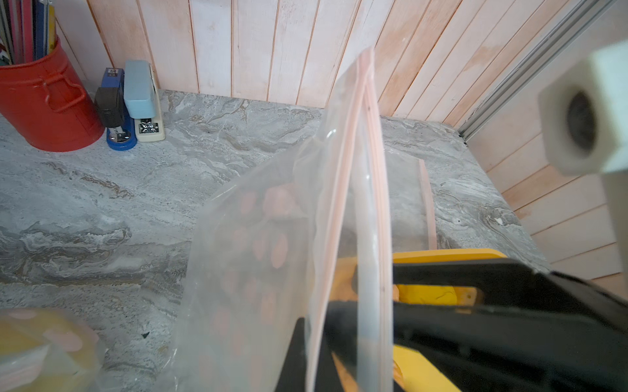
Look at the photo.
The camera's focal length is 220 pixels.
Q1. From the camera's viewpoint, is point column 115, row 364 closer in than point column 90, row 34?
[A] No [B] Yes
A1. [B] Yes

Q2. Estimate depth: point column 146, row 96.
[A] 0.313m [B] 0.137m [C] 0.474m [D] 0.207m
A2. [A] 0.313m

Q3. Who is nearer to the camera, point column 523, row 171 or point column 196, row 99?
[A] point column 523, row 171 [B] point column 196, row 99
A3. [B] point column 196, row 99

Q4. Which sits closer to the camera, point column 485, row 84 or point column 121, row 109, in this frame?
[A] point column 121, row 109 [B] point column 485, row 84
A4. [A] point column 121, row 109

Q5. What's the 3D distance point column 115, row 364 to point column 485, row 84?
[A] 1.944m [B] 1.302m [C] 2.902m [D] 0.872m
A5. [D] 0.872m

